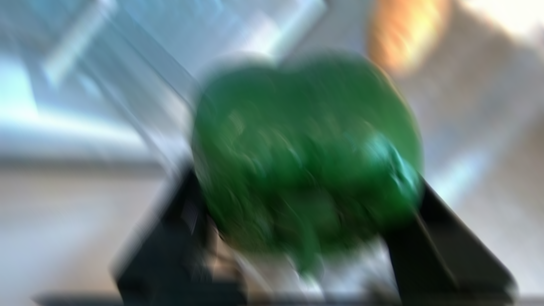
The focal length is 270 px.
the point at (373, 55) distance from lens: 25.6 centimetres
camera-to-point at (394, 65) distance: 25.3 centimetres
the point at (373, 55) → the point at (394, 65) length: 2.1 centimetres
